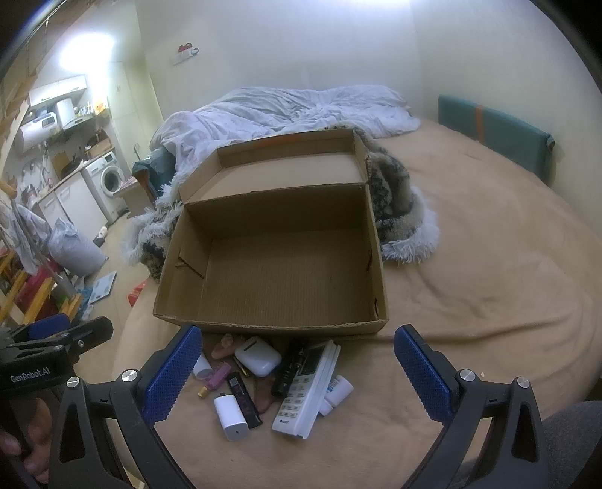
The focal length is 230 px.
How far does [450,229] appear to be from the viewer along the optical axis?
1.299 ft

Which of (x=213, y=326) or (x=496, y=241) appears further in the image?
(x=496, y=241)

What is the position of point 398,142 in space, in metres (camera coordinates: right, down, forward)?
(0.434, -0.514, 0.859)

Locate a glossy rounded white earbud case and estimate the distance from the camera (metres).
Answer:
[258,356], 0.265 metres

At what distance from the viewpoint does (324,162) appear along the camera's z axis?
370 millimetres

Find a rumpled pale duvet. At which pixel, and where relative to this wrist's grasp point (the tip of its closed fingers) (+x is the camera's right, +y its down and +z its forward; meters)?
[294, 109], offset (-0.037, -0.996, 1.131)

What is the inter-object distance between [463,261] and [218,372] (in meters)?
0.421

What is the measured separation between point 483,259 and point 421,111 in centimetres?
168.8

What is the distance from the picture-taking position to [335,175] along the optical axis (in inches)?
12.53

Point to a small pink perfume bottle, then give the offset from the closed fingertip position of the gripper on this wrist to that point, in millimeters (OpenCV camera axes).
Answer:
[218, 378], offset (-105, 116, 128)

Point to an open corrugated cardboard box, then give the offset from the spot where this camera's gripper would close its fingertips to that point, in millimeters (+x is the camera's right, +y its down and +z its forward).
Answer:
[278, 263], offset (-34, -30, 242)

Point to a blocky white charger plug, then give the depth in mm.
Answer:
[231, 416], 197 mm

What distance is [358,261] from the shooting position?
34.7 centimetres

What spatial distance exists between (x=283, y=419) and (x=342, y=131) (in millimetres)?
466

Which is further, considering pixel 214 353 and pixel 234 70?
pixel 234 70

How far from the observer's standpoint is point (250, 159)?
1.456 ft

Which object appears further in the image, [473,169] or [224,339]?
[473,169]

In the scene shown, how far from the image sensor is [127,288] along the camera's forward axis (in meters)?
1.163

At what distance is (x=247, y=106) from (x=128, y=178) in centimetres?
222.6

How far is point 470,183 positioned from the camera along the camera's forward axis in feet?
1.711

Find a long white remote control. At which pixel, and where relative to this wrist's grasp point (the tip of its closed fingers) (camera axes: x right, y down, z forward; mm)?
[307, 388], offset (7, 98, 88)

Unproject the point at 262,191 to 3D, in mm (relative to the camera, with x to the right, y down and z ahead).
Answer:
(-52, -95, 311)

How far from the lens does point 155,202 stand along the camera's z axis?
49.0 centimetres
